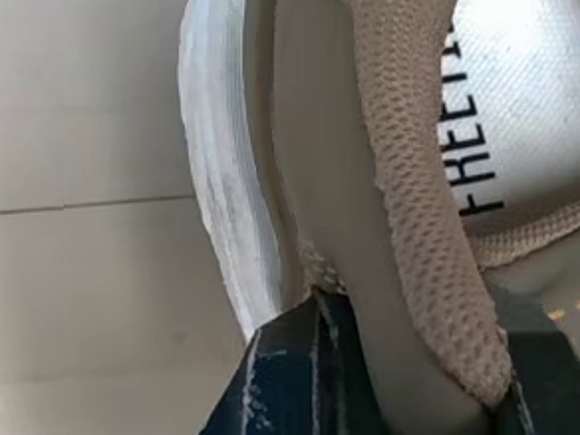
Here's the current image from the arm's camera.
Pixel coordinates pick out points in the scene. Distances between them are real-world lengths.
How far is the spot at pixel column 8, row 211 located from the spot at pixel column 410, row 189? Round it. Roughly 5 in
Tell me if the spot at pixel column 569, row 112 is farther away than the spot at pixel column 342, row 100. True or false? True
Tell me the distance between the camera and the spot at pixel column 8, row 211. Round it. Roughly 7 in
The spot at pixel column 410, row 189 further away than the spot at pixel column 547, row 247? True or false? False
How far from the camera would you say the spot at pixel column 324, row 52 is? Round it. Roughly 3 in
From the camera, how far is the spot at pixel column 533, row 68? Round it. Roughly 4 in
